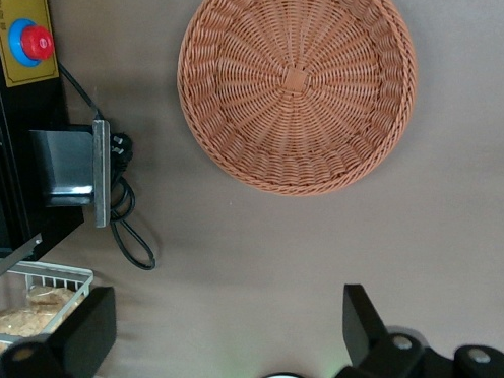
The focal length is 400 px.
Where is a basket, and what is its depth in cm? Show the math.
Pixel: (297, 60)
Opposite edges: (178, 75), (416, 75)
Apparent size = 416 - 178 = 238 px
Real size ≈ 29.1 cm
Distance from the camera = focal length · real size / apparent size = 400 · 29.1 / 238 = 48.9 cm
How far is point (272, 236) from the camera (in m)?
0.611
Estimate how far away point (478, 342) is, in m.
0.633
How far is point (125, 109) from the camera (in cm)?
57.4
